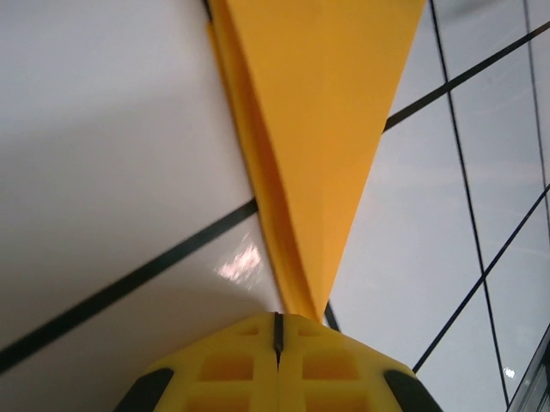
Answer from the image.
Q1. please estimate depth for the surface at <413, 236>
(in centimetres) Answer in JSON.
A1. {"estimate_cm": 14}

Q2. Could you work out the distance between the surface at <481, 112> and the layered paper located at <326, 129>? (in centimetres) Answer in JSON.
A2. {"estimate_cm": 11}

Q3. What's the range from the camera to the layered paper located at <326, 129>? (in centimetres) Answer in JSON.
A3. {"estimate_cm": 10}

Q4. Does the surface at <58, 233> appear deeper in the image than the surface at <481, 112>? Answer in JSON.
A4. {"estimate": false}

